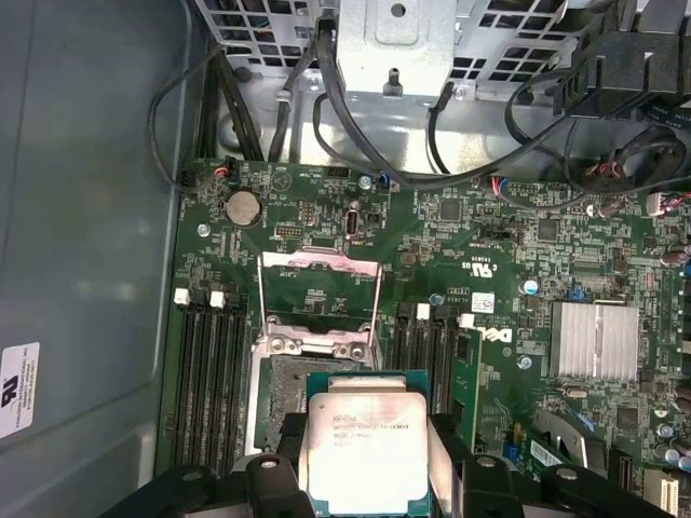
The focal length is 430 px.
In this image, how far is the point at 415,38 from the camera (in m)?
0.177

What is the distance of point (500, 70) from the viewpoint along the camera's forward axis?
25.1 cm

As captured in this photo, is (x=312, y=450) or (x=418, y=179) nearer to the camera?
(x=312, y=450)

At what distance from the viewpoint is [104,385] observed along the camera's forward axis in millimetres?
197

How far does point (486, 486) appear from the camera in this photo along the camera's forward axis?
0.321 ft

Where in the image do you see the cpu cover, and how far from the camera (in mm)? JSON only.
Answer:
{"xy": [322, 258], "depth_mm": 248}

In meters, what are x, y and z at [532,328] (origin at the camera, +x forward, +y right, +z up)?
(0.248, 0.110, -0.038)

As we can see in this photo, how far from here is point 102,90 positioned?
0.176 meters

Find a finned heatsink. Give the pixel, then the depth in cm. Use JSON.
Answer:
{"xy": [593, 340], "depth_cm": 23.7}

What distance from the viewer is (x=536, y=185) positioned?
25.4 cm

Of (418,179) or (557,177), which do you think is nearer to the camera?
(418,179)

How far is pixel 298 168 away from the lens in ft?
0.847

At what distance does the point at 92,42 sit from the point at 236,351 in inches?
6.52

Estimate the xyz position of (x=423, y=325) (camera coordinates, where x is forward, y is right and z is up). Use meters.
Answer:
(0.243, 0.046, -0.035)

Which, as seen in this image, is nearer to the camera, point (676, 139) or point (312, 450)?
point (312, 450)

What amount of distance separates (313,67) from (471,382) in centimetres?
20.6

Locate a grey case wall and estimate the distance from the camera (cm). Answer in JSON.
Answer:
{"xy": [87, 216], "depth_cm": 17.4}

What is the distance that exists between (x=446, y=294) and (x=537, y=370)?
2.70 inches

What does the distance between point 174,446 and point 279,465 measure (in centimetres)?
17.1

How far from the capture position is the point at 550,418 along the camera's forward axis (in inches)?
8.22
